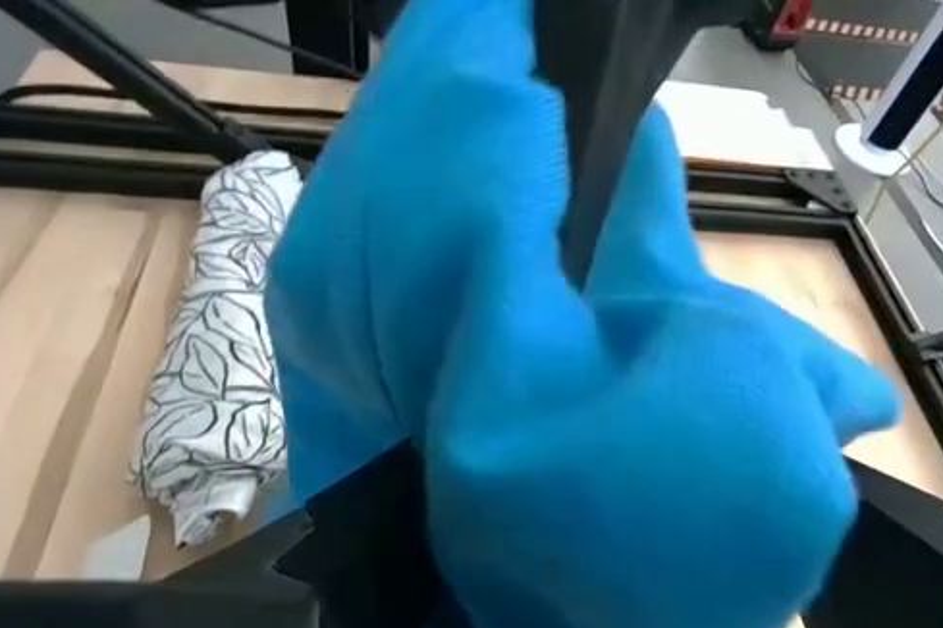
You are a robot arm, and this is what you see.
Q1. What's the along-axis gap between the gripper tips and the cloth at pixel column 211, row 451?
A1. 17.8 centimetres along the approach axis.

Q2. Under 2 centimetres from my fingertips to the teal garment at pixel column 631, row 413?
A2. No

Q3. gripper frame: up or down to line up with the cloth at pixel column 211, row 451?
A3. Go down.

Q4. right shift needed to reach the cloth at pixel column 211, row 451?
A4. No

